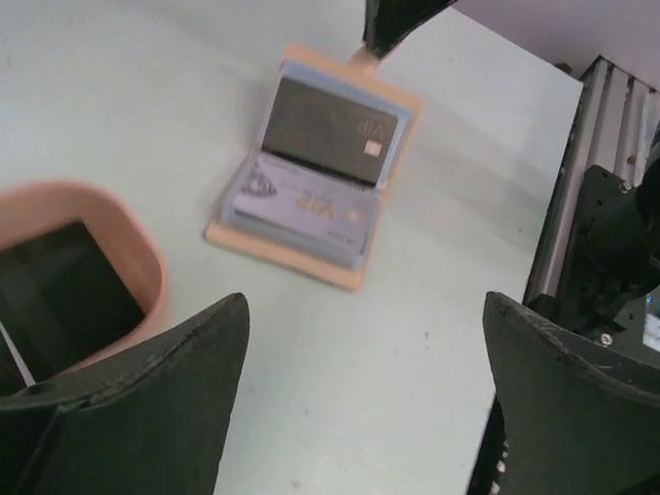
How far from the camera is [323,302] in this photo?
28.1cm

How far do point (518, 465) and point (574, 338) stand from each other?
4.0 cm

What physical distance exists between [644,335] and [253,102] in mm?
350

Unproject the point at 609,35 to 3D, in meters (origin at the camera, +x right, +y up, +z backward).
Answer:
(0.336, 0.255, -0.500)

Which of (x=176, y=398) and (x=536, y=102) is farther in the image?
(x=536, y=102)

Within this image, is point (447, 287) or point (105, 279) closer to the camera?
point (105, 279)

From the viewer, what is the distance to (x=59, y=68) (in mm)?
328

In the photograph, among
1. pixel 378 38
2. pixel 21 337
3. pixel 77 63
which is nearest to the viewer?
pixel 21 337

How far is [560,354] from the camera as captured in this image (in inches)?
3.41

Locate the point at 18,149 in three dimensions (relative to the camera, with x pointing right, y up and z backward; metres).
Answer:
(-0.191, 0.061, -0.290)

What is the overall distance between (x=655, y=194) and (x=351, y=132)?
205 millimetres

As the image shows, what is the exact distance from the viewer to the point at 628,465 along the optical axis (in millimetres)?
62

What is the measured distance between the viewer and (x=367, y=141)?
0.316m

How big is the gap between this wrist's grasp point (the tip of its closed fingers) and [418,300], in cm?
15.6

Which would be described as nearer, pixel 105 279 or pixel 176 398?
pixel 176 398

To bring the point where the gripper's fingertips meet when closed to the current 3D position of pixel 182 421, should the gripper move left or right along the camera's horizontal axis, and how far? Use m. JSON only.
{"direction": "left", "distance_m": 0.044}

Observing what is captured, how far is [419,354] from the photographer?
0.907ft

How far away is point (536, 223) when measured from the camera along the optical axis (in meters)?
0.356

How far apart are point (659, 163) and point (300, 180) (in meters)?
0.229

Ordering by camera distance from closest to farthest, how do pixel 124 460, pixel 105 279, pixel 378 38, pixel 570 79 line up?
pixel 124 460, pixel 105 279, pixel 378 38, pixel 570 79

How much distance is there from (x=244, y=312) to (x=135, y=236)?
0.121 m

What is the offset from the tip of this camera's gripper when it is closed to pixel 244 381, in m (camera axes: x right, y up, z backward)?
(-0.058, -0.055, -0.099)

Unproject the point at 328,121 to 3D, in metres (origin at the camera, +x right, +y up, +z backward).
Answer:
(0.000, 0.088, -0.311)

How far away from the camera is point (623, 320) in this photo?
310mm

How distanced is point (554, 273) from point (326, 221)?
18.4 centimetres

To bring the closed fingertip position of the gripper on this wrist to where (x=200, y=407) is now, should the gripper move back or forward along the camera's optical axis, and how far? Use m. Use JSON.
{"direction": "back", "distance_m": 0.041}

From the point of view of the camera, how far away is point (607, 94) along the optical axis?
48.1 cm
